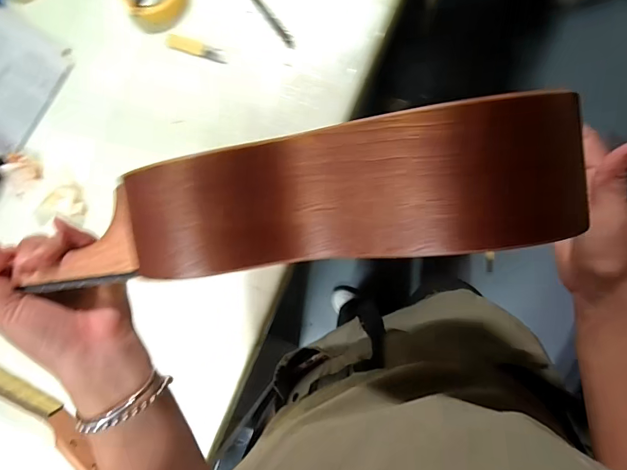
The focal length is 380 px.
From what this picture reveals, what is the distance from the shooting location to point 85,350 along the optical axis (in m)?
0.250

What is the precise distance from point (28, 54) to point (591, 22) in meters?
1.431

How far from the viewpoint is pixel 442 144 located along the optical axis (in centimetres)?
17.9

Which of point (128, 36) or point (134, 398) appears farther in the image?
point (128, 36)

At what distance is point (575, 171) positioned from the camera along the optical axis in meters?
0.205

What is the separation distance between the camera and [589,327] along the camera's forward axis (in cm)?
29.5

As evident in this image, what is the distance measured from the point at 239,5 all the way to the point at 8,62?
39.0cm

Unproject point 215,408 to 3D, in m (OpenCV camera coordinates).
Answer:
(-0.129, 0.227, 0.510)

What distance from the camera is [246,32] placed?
52.5 centimetres

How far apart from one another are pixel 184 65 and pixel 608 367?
580mm

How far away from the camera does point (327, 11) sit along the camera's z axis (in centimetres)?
52.4

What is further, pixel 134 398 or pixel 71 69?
pixel 71 69

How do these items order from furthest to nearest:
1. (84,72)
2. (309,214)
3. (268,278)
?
(84,72), (268,278), (309,214)

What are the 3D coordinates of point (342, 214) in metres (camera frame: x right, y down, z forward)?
(0.014, -0.011, 0.195)

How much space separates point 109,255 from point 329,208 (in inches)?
5.86

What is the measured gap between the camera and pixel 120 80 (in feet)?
1.805

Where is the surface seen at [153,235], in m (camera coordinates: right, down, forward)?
(-0.090, 0.000, 0.212)

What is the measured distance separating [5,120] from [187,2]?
1.105 feet

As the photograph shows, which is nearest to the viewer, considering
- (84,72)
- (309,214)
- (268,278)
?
(309,214)

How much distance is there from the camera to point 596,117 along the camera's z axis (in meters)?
1.222

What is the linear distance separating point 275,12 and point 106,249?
43.3 centimetres

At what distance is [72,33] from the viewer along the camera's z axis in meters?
0.568

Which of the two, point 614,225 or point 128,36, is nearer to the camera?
point 614,225
